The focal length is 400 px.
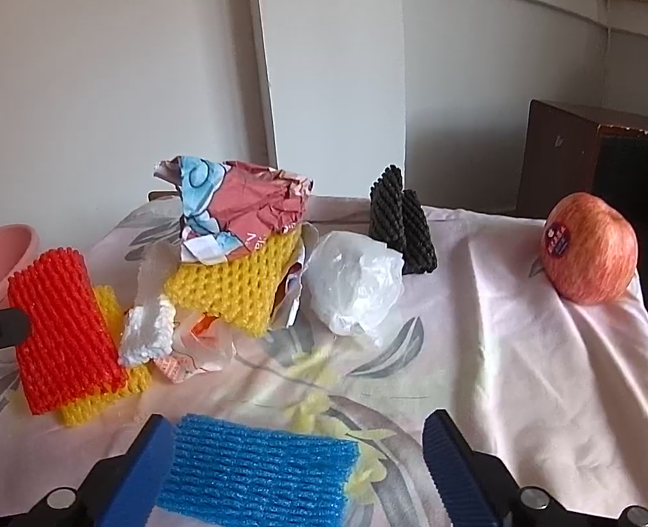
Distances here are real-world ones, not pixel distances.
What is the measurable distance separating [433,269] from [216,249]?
0.174 meters

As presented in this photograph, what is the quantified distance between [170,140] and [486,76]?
903 millimetres

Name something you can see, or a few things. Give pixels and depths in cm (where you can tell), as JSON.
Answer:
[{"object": "yellow foam net", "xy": [230, 284]}, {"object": "crumpled wrapper", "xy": [238, 200], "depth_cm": 20.0}, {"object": "blue foam net", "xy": [257, 480]}, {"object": "cloth-covered counter", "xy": [525, 350], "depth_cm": 22.9}, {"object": "apple", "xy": [591, 249], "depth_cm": 23.3}, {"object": "white plastic bag", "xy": [356, 284], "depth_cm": 22.4}]

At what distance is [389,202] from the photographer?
0.302 meters

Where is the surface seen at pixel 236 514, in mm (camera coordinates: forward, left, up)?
(139, 35, -102)

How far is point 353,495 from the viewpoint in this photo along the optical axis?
15.9cm

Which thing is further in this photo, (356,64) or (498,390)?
(356,64)

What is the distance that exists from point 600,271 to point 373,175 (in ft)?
2.060

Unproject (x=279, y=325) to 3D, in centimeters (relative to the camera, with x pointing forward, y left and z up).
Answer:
(22.1, 2.4, -3.5)

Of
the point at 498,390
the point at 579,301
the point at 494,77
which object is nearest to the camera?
the point at 498,390

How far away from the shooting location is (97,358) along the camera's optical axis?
183 millimetres

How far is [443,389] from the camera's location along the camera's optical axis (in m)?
0.210

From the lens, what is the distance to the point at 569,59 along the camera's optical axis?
1.078 m

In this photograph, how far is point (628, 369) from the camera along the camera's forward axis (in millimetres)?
198

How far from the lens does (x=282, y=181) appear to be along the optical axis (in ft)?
0.731

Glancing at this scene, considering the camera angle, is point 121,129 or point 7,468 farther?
point 121,129

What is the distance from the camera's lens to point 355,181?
82.2 cm

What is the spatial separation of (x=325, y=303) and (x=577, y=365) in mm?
167
